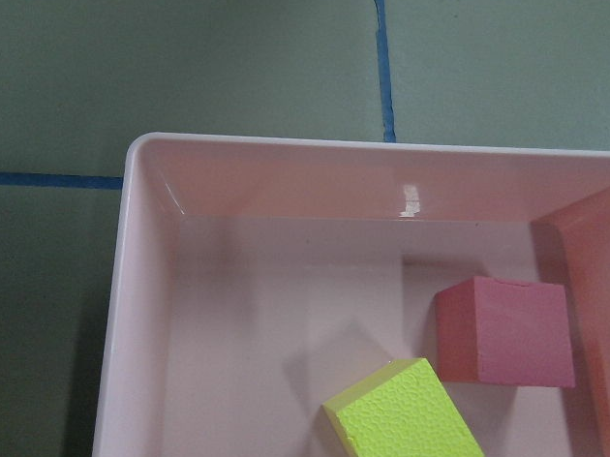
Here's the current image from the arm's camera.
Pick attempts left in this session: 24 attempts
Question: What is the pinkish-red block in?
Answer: The pinkish-red block is in a pale pink bin.

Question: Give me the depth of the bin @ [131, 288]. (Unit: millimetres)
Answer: That's 235mm.

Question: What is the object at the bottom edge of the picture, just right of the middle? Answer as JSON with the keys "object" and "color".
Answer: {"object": "block", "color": "yellow-green"}

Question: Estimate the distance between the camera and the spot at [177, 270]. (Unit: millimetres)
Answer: Looks like 324mm.

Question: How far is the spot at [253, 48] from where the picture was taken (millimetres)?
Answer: Around 394mm.

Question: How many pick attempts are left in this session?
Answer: 24 attempts

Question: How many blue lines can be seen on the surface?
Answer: There are two blue lines visible on the surface.

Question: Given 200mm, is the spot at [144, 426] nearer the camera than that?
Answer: No

